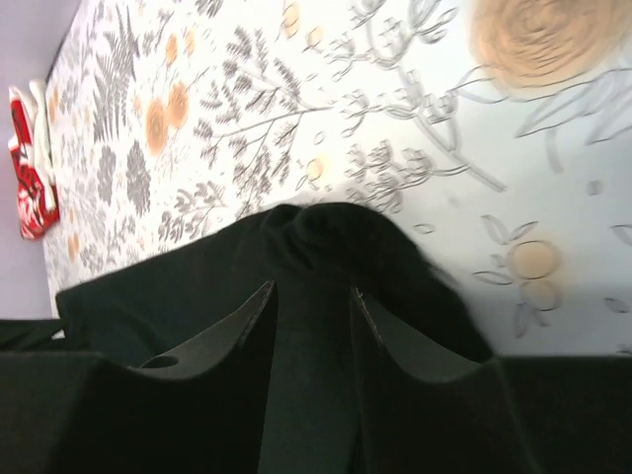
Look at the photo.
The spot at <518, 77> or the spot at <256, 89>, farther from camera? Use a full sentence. Comparing how far the spot at <518, 77> and the spot at <256, 89> are from the camera, the farther is the spot at <256, 89>.
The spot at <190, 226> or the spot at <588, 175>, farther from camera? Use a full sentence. Comparing how far the spot at <190, 226> and the spot at <588, 175> are from the camera, the farther is the spot at <190, 226>.
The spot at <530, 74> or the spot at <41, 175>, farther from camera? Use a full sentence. Comparing how far the spot at <530, 74> and the spot at <41, 175> are from the camera, the farther is the spot at <41, 175>.
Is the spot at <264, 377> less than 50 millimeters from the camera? nope
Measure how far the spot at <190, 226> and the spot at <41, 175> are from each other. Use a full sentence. distance from the spot at <190, 226> to the spot at <41, 175> is roughly 461 millimeters
